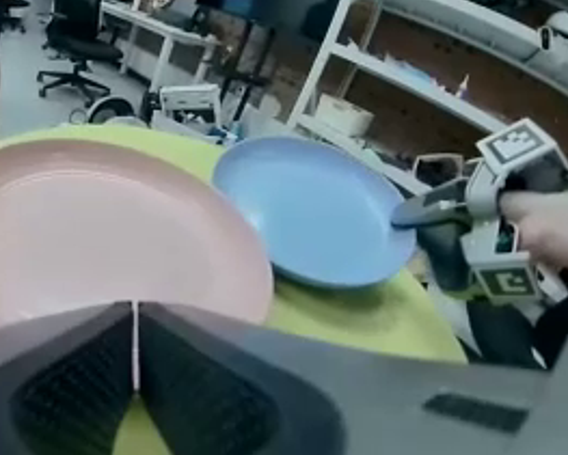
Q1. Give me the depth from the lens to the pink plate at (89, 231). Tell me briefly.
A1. It's 0.239 meters away.

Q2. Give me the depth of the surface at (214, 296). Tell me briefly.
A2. It's 0.259 meters away.

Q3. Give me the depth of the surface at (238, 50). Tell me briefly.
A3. It's 2.232 meters away.

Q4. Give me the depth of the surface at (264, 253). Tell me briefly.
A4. It's 0.275 meters away.

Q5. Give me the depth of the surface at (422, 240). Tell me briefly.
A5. It's 0.398 meters away.

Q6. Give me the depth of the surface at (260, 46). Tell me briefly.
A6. It's 2.401 meters away.

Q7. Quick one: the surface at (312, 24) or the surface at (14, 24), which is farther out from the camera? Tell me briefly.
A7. The surface at (14, 24).

